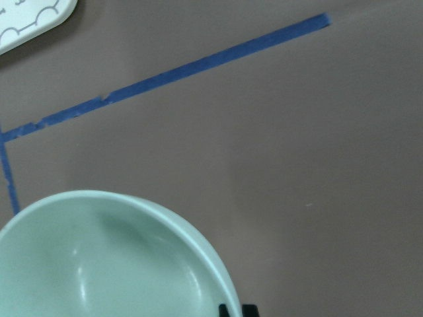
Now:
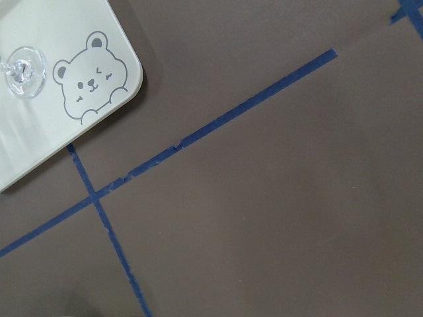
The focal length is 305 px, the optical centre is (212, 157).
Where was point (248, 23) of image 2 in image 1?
out of view
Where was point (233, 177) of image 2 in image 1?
[163, 154]
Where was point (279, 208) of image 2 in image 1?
[208, 207]
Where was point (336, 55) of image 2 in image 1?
[328, 24]
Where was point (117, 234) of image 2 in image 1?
[17, 190]
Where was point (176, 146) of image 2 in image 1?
[103, 99]
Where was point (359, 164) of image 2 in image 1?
[320, 176]
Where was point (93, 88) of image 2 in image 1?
[20, 1]
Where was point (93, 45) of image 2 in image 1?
out of view
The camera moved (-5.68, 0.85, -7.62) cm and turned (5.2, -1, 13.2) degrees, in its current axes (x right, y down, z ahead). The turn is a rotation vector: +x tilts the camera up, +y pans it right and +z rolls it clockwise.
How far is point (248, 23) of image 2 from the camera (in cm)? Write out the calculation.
Same point in image 1: out of view, so can't triangulate
Estimated depth: about 32.3 cm
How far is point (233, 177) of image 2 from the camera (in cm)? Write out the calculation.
Same point in image 1: (163, 154)
Lens distortion: small
Without the rotation = (163, 154) rotated by (-5.2, 1, -13.2) degrees = (172, 192)
Shift in x = 172 - 233 = -61 px
Pixels from centre = 172 - 212 = -40 px
Depth = (focal length * move right - pixels from centre * move ahead) / shift = (305 * (-5.68) - (-40) * (-7.62)) / (-61) = (-1732.4 - 304.8) / (-61) = -2037.2 / (-61) = 33.4 cm
